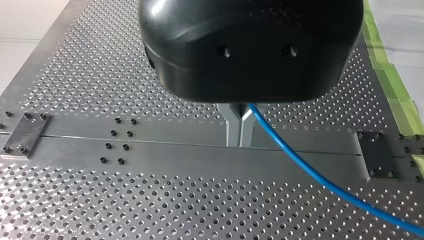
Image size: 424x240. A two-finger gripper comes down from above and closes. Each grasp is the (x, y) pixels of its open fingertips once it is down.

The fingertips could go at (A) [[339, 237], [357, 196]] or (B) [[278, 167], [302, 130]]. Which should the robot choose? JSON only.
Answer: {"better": "A", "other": "off_balance"}

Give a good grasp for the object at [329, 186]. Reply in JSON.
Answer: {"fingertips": [[326, 223], [342, 181]]}

